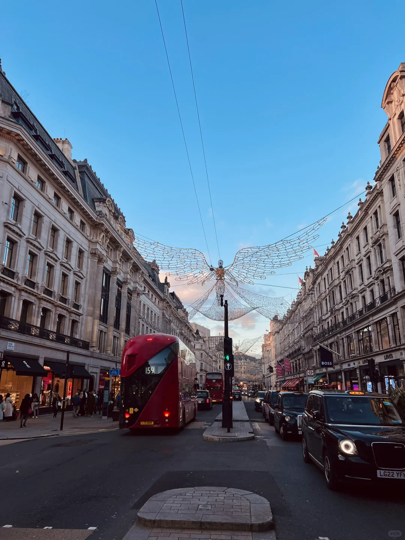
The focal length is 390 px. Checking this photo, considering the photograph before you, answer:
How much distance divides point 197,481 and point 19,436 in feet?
38.5

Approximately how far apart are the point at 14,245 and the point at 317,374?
44.8 meters

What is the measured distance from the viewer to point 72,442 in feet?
47.2

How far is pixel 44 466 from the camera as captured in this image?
9578 millimetres

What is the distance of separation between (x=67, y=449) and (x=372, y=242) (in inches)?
1200

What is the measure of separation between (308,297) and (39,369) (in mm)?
45738

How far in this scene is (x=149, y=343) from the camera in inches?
667

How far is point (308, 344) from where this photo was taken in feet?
208

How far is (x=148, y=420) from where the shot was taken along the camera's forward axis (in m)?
16.3

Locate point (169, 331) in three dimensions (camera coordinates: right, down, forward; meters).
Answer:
(-4.36, 8.20, 52.47)

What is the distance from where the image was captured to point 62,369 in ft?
100

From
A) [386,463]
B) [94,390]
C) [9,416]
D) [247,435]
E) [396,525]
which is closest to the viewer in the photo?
[396,525]

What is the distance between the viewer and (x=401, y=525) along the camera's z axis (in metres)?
5.21

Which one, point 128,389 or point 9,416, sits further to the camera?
point 9,416

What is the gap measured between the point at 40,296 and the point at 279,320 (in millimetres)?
17070

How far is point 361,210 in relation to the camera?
37.6 m

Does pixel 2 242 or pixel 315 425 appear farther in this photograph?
pixel 2 242

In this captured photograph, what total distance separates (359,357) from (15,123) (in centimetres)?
3492

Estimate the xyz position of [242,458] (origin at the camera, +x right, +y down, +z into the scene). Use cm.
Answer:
(105, 499, 1045)

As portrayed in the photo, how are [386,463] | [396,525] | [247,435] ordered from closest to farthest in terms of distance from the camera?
[396,525] → [386,463] → [247,435]

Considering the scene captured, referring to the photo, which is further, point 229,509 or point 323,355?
point 323,355

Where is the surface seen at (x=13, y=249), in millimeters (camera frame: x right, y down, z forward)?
(-12421, -1342, 25906)

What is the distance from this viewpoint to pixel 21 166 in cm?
2703
